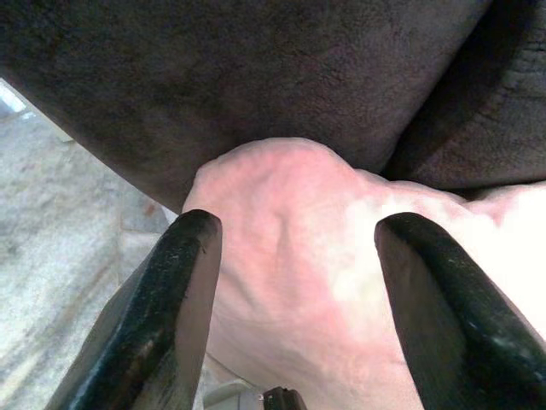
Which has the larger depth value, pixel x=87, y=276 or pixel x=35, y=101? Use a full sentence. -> Out of pixel x=87, y=276 and pixel x=35, y=101, the one further from the camera is pixel x=87, y=276.
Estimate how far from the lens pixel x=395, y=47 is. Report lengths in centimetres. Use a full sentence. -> The camera is separated from pixel x=395, y=47 by 14.0 cm.
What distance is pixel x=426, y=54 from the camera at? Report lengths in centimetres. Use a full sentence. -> Pixel x=426, y=54 sits 14.6 cm from the camera.
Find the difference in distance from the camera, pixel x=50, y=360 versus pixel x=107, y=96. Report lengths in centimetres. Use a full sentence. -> The depth gap between pixel x=107, y=96 and the farther pixel x=50, y=360 is 28.0 cm.
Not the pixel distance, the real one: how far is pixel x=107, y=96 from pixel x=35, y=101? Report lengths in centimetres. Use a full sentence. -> Between pixel x=107, y=96 and pixel x=35, y=101, the distance is 3.7 cm.
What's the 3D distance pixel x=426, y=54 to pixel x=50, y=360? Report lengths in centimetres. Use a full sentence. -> As the crow flies, pixel x=426, y=54 to pixel x=50, y=360 is 51.6 cm.
